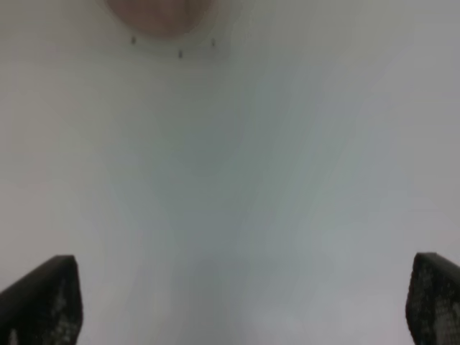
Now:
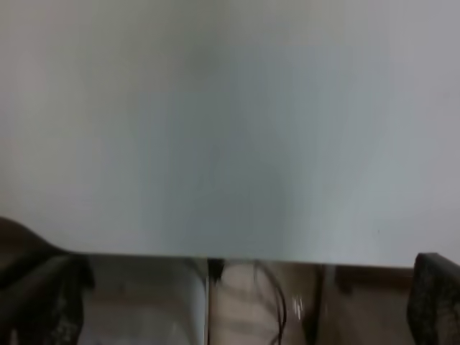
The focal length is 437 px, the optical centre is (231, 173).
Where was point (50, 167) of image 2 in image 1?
out of view
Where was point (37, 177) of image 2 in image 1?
out of view
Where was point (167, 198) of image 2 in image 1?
out of view
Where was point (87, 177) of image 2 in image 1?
out of view
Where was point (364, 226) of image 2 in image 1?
out of view
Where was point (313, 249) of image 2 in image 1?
out of view
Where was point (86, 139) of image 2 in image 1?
out of view
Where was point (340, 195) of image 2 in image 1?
out of view
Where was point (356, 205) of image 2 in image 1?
out of view
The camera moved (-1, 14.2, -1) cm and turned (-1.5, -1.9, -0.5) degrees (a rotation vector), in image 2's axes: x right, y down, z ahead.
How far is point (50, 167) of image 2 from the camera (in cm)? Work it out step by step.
Same point in image 1: out of view, so can't triangulate
Depth by eye ≈ 31.0 cm
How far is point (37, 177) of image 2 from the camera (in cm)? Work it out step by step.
Same point in image 1: out of view, so can't triangulate
Depth by eye ≈ 31.1 cm
